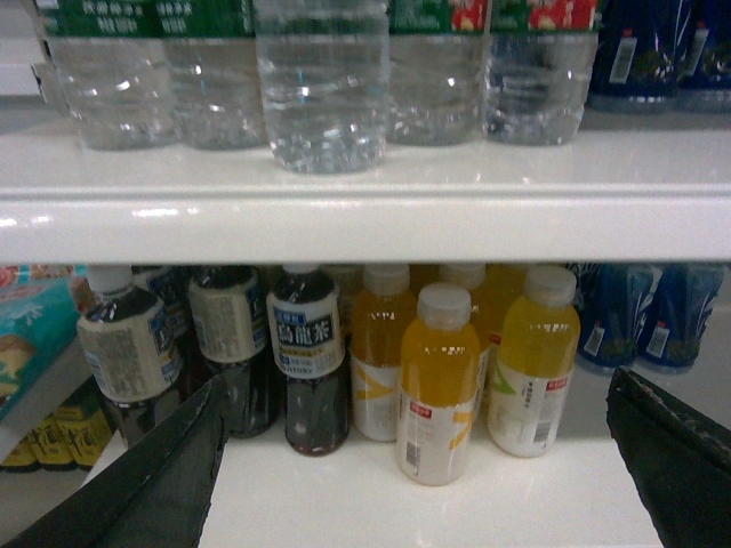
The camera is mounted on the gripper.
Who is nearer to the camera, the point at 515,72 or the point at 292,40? the point at 292,40
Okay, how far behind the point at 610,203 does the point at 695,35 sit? around 193 mm
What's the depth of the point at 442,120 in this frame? around 276 mm
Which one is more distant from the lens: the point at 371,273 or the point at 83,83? the point at 371,273
